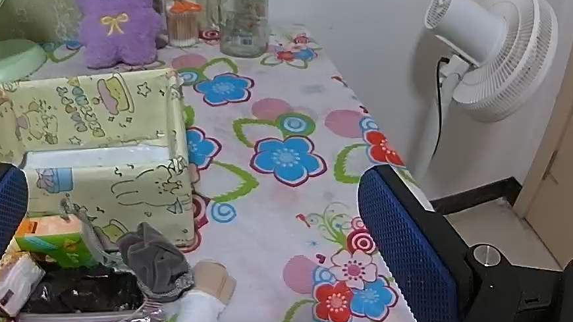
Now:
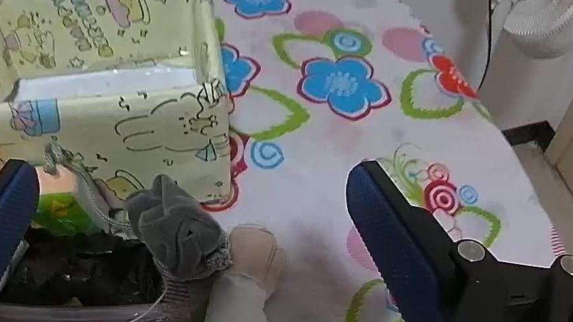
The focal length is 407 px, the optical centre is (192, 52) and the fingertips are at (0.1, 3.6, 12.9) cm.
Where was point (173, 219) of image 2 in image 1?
[151, 249]
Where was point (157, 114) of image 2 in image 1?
[140, 180]
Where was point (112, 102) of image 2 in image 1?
[109, 170]
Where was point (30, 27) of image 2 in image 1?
[38, 111]
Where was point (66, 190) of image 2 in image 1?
[75, 231]
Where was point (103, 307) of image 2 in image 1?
[100, 314]
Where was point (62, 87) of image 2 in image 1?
[63, 159]
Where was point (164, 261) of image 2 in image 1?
[144, 281]
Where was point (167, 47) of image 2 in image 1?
[147, 131]
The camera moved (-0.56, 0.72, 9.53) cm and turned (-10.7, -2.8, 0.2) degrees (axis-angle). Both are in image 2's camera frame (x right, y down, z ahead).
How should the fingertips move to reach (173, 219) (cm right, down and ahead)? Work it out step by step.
Match in image 1: (151, 249)
Lens distortion: too large to triangulate
Estimated depth ≈ 17.8 cm
Right of the camera ≈ -0.9 cm
Down from the camera ≈ 7.8 cm
From the fingertips = (right, down, depth) − fingertips = (-0.9, 7.8, 17.8) − (0.1, 3.6, 12.9) = (-1.0, 4.2, 4.9) cm
Between the fingers? no
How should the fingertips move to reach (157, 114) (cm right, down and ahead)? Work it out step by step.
Match in image 1: (140, 180)
Lens distortion: too large to triangulate
Estimated depth ≈ 19.5 cm
Right of the camera = (x − centre x) × depth / focal length = (157 − 192) × 19.5 / 407 = -1.7 cm
Down from the camera = (y − centre y) × depth / focal length = (114 − 52) × 19.5 / 407 = 3.0 cm
From the fingertips = (right, down, depth) − fingertips = (-1.7, 3.0, 19.5) − (0.1, 3.6, 12.9) = (-1.8, -0.6, 6.6) cm
Between the fingers? no
